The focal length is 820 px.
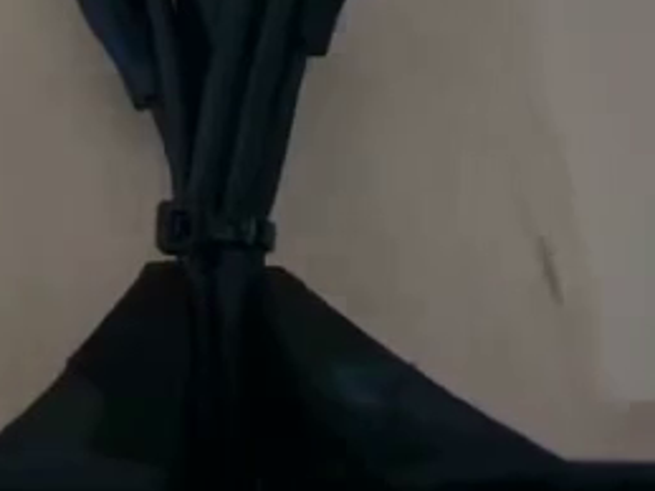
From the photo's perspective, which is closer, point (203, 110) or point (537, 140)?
point (203, 110)

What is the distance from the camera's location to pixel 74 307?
11.4 centimetres

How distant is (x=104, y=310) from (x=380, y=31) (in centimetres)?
6.1

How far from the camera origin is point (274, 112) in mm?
105

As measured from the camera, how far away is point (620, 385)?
5.06 inches

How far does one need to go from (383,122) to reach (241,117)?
33 millimetres

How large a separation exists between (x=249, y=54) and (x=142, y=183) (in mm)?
28

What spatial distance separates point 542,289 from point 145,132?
6.3 centimetres

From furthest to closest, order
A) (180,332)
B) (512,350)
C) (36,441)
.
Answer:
1. (512,350)
2. (180,332)
3. (36,441)

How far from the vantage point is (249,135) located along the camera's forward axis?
10.1 cm

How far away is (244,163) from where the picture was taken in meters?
0.101

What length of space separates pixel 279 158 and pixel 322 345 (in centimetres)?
3.1

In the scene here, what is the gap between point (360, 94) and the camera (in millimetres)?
129

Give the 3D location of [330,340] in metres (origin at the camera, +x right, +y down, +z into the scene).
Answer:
(0.000, 0.009, 0.085)

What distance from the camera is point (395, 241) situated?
0.413 ft

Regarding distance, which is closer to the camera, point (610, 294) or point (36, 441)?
point (36, 441)

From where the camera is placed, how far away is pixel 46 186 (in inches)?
4.58

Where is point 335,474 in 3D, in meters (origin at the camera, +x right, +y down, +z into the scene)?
(0.000, 0.019, 0.072)

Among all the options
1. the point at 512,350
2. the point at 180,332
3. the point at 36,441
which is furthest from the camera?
the point at 512,350

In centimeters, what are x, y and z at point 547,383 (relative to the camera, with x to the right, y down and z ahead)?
(3.0, 1.9, 12.6)

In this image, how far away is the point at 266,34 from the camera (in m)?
0.103

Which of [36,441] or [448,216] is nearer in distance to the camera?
[36,441]

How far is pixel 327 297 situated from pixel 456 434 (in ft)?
0.178
